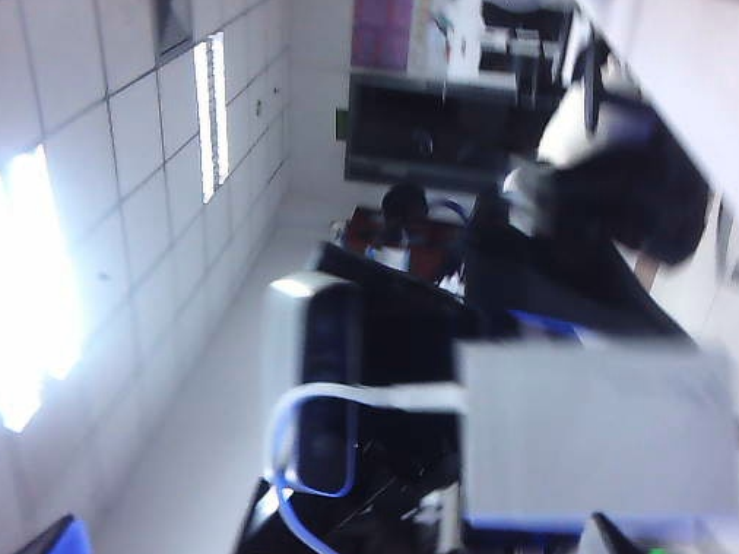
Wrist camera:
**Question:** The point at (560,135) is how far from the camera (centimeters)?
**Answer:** Estimated at 195.1 centimeters.

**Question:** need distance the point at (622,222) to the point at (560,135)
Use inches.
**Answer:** Approximately 12.7 inches.

